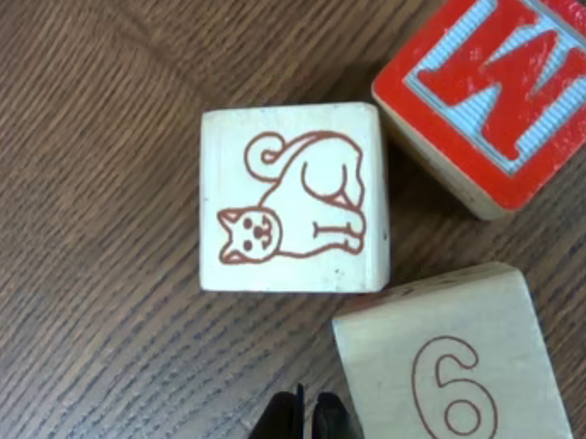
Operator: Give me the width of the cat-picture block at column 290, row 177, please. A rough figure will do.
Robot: About 3cm, judging by the image.
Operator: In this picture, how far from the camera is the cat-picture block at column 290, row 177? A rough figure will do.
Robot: Roughly 9cm.
